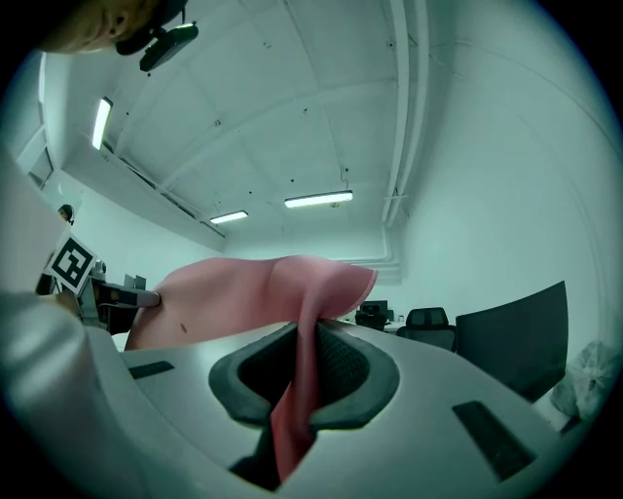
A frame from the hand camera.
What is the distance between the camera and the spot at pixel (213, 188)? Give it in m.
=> Estimated at 2.998 meters.
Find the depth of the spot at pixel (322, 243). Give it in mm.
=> Looks like 3759 millimeters.
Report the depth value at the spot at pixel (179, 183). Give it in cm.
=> 273.3 centimeters.
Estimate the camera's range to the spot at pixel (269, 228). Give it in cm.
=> Looks like 442.5 centimeters.
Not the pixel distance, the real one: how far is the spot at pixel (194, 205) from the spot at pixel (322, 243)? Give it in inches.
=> Around 151.9 inches, point to point.
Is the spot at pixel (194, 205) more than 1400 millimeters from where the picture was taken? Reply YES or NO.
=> YES
